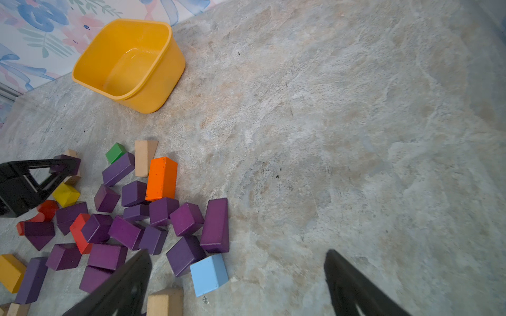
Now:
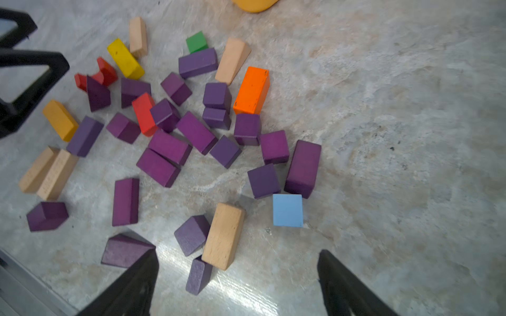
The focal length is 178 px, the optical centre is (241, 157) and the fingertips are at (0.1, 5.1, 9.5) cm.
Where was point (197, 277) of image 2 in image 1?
out of view
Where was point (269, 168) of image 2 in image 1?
[182, 241]
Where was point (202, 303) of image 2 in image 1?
out of view
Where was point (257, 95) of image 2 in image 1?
[161, 181]
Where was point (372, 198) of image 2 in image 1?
[277, 227]
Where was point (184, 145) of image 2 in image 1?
[117, 249]
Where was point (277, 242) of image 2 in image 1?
[215, 308]
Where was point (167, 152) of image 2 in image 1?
[103, 263]
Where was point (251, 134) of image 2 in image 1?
[163, 217]
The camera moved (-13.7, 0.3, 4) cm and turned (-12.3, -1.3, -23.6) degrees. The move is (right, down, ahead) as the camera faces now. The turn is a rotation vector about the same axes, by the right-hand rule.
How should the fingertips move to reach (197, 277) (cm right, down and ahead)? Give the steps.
In image 1: out of view, so can't triangulate
Depth by eye ≈ 21.1 cm
Right of the camera ≈ -5.2 cm
Down from the camera ≈ 13.2 cm
Offset = (right, down, depth) - fingertips = (-5.2, 13.2, 21.1) - (0.1, 5.1, 9.5) = (-5.3, 8.1, 11.6) cm
Between the fingers? no
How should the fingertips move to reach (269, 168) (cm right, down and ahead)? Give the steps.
In image 1: (182, 241)
Lens distortion: small
With the camera's turn undone = (182, 241) rotated by (12.3, 1.3, 23.6) degrees = (170, 171)
Disparity in x = 170 - 269 = -99 px
Pixels from centre = 170 - 241 = -71 px
Depth = (focal length · move right - pixels from centre · move ahead) / disparity = (178 · (-13.7) - (-71) · 4) / (-99) = (-2438.6 - (-284)) / (-99) = -2154.6 / (-99) = 21.8 cm
Right of the camera ≈ 3.4 cm
Down from the camera ≈ 1.2 cm
Offset = (right, down, depth) - fingertips = (3.4, 1.2, 21.8) - (0.1, 5.1, 9.5) = (3.3, -3.9, 12.3) cm
Between the fingers? no
